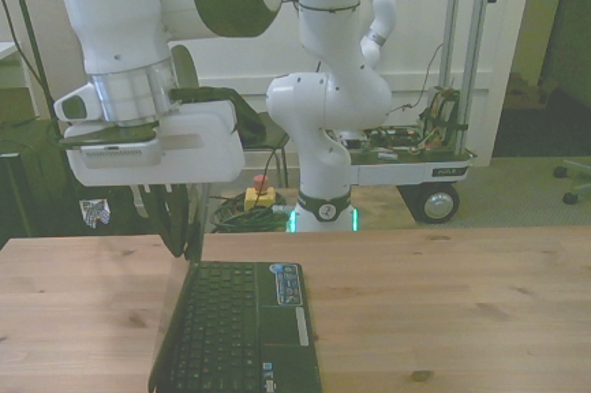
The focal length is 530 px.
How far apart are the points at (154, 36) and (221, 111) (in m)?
0.092
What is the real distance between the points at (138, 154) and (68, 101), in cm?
8.5
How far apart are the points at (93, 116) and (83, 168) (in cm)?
7.9
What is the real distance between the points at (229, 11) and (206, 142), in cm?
12.1
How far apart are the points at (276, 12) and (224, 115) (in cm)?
11.1
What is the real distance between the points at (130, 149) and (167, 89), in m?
0.080
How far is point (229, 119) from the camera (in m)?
0.527
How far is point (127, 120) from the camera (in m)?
0.534
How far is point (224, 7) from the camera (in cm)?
48.8
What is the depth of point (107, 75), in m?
0.497
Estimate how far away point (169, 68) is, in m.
0.521
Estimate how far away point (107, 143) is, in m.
0.573
